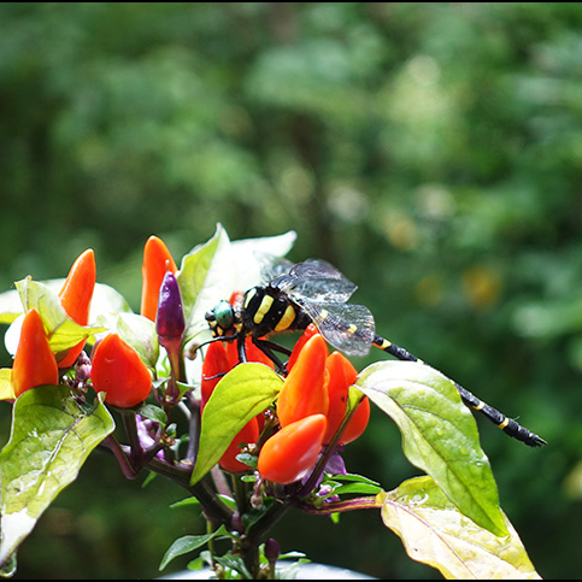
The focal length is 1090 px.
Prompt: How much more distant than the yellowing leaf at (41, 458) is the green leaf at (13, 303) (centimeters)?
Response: Approx. 5.7 cm

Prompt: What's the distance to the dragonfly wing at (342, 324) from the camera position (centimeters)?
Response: Approx. 25.1 cm

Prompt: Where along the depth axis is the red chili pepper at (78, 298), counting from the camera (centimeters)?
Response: Approx. 24.0 cm

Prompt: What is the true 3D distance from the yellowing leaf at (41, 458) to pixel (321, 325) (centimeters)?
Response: Approx. 7.1 cm

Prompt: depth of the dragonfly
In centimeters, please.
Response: Approx. 25.2 cm

